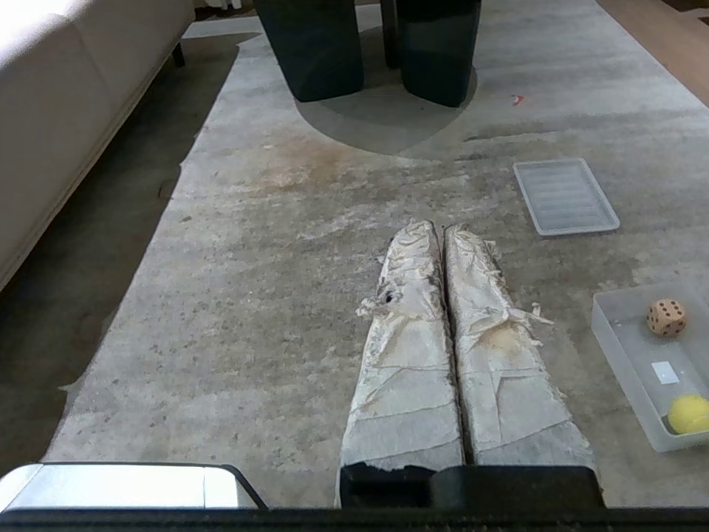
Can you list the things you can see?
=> I can see a die, a yellow ball-like object, a clear plastic container, a flat translucent lid or tray, a grey rug, a pale sofa-like piece of furniture, some dark furniture legs and my taped gripper fingers.
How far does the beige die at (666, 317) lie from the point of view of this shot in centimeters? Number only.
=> 77.0
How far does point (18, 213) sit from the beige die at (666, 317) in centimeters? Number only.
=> 121.8
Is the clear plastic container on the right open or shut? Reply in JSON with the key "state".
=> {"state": "open"}
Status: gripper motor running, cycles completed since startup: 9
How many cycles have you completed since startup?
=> 9 cycles
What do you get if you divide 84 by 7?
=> 84 divided by 7 is 12.
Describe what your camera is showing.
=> My two gripper fingers, wrapped in worn white tape, point out over a faded grey rug, with a clear plastic container holding a few small objects on the right and dark furniture legs ahead.
